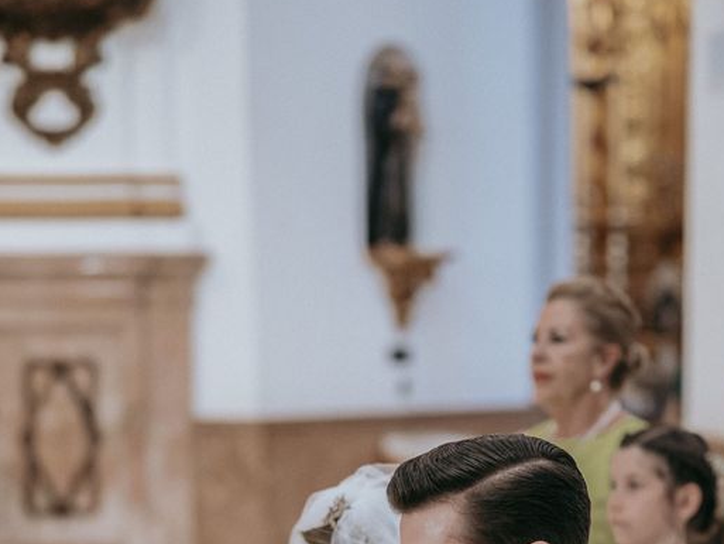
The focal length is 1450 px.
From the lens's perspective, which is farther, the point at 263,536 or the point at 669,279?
the point at 669,279

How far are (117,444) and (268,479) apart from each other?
0.79 m

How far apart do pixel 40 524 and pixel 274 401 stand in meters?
1.34

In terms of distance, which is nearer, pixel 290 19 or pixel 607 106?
pixel 290 19

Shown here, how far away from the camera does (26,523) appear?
740 cm

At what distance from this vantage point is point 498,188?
8.04 meters

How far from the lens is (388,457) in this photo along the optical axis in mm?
7176

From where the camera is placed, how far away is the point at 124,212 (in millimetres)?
7394

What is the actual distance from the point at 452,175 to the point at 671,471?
16.3 feet

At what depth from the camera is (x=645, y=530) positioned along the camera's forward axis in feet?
9.86

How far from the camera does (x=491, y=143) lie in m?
8.01

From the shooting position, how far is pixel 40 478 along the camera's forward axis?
7396mm

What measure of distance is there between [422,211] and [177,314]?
1454mm

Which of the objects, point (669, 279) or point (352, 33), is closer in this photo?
point (352, 33)

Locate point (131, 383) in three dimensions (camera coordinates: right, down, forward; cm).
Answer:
(-117, 57, 739)

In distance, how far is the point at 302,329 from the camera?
756 cm

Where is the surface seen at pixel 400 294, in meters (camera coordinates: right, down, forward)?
(0.20, 0.12, 7.65)

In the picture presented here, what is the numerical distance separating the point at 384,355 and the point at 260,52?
5.63 feet

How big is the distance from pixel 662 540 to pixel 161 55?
16.5ft

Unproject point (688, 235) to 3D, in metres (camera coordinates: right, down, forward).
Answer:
(1.39, -0.16, 6.18)

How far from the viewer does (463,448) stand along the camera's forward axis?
1.81m

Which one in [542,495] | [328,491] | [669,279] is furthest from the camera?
[669,279]

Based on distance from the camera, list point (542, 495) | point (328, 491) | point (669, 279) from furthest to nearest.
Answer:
1. point (669, 279)
2. point (328, 491)
3. point (542, 495)
